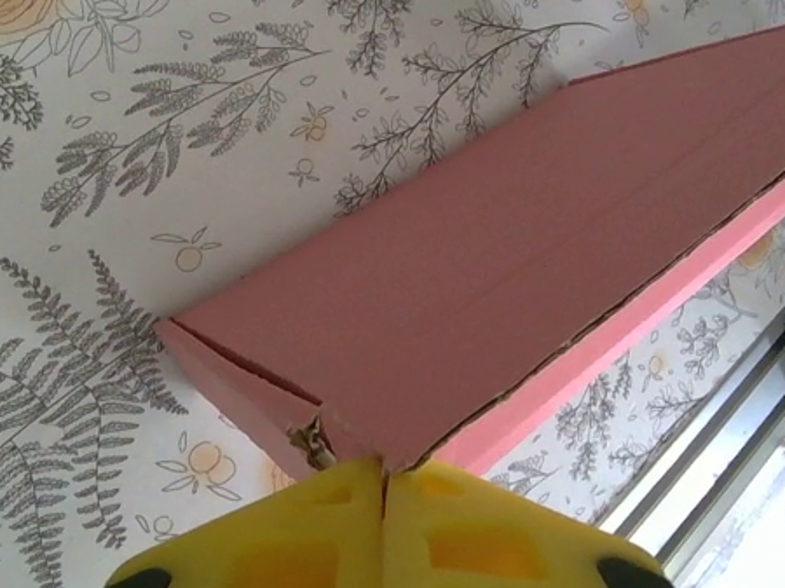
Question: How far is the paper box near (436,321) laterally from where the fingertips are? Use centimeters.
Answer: right 1.1

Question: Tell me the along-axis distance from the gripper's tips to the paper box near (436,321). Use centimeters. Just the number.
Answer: 4.2

